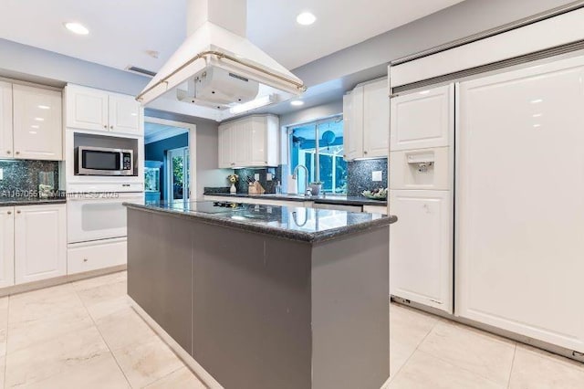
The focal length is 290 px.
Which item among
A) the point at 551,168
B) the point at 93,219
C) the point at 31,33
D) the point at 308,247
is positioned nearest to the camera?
the point at 308,247

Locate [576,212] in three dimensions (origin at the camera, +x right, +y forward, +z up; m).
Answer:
(1.73, 1.76, -0.11)

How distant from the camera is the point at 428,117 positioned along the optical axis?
2367 mm

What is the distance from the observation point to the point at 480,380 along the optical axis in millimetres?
1636

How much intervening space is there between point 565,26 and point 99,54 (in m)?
4.05

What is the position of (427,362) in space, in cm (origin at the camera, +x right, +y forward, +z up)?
(85, 181, -105)

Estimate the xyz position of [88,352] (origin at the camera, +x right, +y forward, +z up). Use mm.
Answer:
(-1347, 1914, -1046)

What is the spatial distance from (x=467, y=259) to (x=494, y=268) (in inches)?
6.7

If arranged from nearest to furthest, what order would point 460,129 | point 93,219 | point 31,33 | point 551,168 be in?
point 551,168 → point 460,129 → point 31,33 → point 93,219

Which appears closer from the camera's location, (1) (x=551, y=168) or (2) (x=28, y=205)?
(1) (x=551, y=168)

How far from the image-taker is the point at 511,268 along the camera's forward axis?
199 cm

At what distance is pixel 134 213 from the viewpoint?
2.49 metres

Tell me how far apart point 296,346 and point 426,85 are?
2.25 metres

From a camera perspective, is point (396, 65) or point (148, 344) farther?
point (396, 65)

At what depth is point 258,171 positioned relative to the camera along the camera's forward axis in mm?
5164

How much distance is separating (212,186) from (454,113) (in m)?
4.02

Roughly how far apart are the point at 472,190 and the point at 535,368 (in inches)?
45.6

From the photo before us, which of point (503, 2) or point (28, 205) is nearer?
point (503, 2)

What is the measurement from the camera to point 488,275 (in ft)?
6.86

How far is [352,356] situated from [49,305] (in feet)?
9.43

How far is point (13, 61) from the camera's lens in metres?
2.86

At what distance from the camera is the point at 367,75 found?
9.87 ft

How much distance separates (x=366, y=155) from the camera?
3.18 metres
